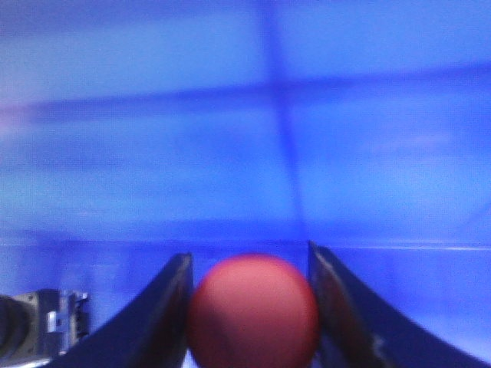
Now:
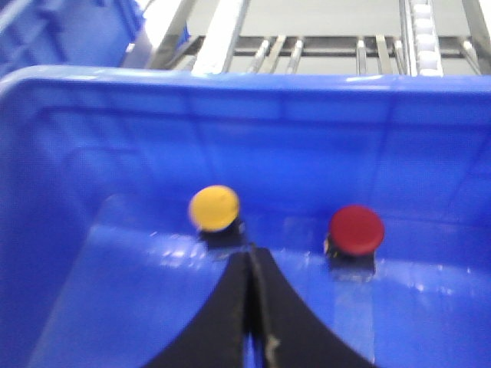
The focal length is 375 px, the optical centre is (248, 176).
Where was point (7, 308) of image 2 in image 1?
out of view
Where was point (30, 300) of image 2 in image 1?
out of view
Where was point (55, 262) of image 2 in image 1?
out of view
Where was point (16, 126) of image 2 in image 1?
out of view
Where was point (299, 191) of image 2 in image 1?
[151, 231]
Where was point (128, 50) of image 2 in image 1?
out of view
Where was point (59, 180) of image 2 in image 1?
out of view
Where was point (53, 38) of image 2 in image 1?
out of view
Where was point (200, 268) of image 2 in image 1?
out of view
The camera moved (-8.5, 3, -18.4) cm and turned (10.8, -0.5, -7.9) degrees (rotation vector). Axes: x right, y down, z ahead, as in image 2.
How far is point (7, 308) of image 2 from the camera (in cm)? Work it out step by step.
Same point in image 1: out of view, so can't triangulate
Depth ≈ 28.0 cm
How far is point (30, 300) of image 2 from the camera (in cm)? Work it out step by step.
Same point in image 1: out of view, so can't triangulate
Depth ≈ 30.2 cm
